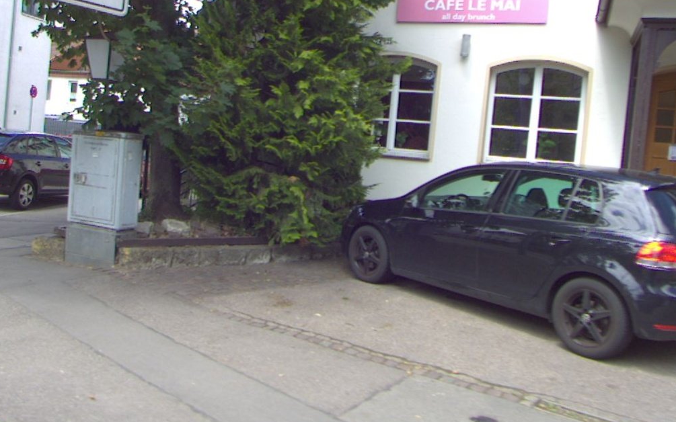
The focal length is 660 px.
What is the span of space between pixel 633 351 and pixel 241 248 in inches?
163

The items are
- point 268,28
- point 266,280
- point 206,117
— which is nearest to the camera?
point 206,117

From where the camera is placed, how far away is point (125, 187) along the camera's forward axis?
6751 millimetres

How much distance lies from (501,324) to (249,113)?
11.3 ft

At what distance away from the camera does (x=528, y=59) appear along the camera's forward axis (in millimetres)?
9731

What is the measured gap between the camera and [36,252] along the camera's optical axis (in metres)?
7.29

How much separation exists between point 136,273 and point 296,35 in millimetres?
2962

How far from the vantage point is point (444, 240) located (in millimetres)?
6623

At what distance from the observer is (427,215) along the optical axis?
6.72 metres

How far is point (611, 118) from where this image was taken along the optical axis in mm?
9434

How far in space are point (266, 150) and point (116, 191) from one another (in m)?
1.77

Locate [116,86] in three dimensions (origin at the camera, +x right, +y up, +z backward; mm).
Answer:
(-2587, 1400, -7556)

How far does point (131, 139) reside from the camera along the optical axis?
22.1 feet

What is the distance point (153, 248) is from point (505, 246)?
355 cm

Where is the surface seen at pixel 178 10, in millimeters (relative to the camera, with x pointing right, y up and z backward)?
(-1897, 2297, -7703)

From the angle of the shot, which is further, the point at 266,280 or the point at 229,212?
the point at 229,212

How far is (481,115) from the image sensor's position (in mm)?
9974

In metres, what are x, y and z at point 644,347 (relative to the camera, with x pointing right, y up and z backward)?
(2.65, -1.13, -5.99)

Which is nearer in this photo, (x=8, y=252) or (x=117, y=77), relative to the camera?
(x=117, y=77)

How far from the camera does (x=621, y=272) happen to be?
526 cm

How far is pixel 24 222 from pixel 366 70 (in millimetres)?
6500

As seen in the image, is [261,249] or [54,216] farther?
[54,216]

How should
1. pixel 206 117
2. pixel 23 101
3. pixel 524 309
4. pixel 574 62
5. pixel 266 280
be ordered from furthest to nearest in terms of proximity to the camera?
pixel 23 101 > pixel 574 62 > pixel 266 280 > pixel 206 117 > pixel 524 309
